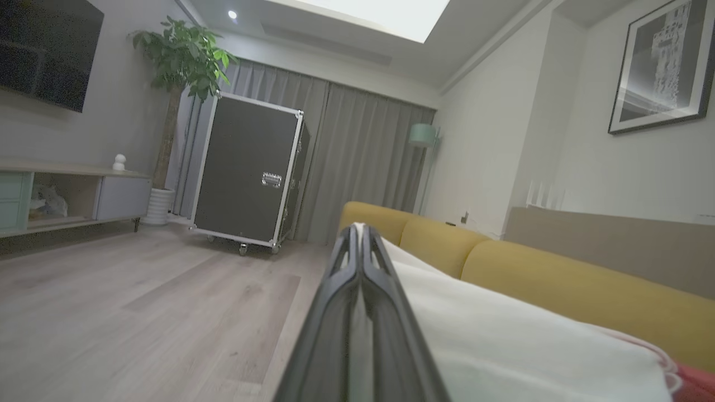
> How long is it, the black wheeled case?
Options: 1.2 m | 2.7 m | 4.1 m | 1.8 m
1.2 m
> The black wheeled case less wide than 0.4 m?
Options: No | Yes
No
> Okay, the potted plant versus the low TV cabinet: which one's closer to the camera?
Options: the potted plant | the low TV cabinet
the low TV cabinet
